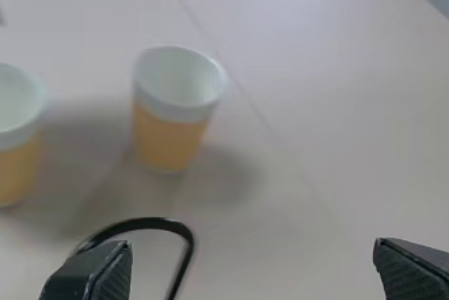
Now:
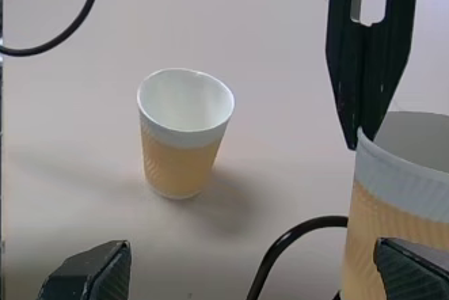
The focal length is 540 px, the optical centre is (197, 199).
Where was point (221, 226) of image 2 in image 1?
[51, 232]
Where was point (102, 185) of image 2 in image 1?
out of view
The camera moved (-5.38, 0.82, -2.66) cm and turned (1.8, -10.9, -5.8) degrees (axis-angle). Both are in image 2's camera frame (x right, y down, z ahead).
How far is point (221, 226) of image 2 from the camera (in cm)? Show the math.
Same point in image 1: (51, 232)
Lens distortion: small
With the camera's turn undone = (51, 232) rotated by (-1.8, 10.9, 5.8) degrees = (153, 238)
Shift in x = 153 − 221 = -68 px
Pixels from centre = 153 − 197 = -44 px
Depth = (focal length × move right − pixels from centre × move ahead) ÷ shift = (540 × (-5.38) − (-44) × (-2.66)) ÷ (-68) = (-2905.2 − 117.04) ÷ (-68) = -3022.24 ÷ (-68) = 44.4 cm
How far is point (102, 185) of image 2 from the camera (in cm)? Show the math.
Same point in image 1: out of view, so can't triangulate
Depth ≈ 45.1 cm
